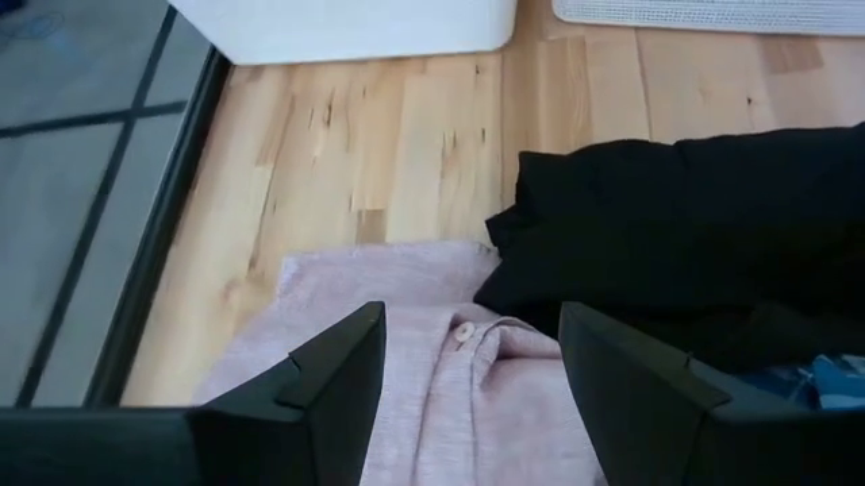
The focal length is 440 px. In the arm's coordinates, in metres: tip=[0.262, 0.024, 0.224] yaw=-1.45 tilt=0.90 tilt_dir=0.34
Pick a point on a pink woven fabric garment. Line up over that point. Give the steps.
Pink woven fabric garment: at (479, 424)
Going straight down, the gripper lands at: (529, 411)
Gap right in the picture: about -0.027 m
Gap up in the picture: about -0.006 m
Picture right, in the arm's axes = (cos(yaw), sin(yaw)) = (cos(-1.45), sin(-1.45)) = (0.121, -0.993)
Picture up, in the arm's axes = (-sin(yaw), cos(yaw)) = (0.993, 0.121)
Move = gap right * picture right + gap up * picture up = -0.027 * (0.121, -0.993) + (-0.006) * (0.993, 0.121) = (-0.009, 0.026) m
Goal = tip + move = (0.262, 0.024) + (-0.009, 0.026) = (0.253, 0.050) m
Distance to move = sqrt((-0.009)^2 + 0.026^2) = 0.028 m
Lined up before the move (within 0.02 m)? 0.028 >= 0.02, so no
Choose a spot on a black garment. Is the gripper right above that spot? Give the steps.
Black garment: at (685, 231)
Going straight down, the gripper lands at: (529, 411)
Gap right in the picture: about 0.097 m
Gap up in the picture: about 0.091 m
Picture right, in the arm's axes = (cos(yaw), sin(yaw)) = (cos(-1.45), sin(-1.45)) = (0.121, -0.993)
Picture up, in the arm's axes = (-sin(yaw), cos(yaw)) = (0.993, 0.121)
Move = gap right * picture right + gap up * picture up = 0.097 * (0.121, -0.993) + 0.091 * (0.993, 0.121) = (0.102, -0.085) m
Goal = tip + move = (0.262, 0.024) + (0.102, -0.085) = (0.364, -0.061) m
Distance to move = sqrt(0.102^2 + (-0.085)^2) = 0.133 m
Lined up (within 0.02 m)? 0.133 >= 0.02, so no
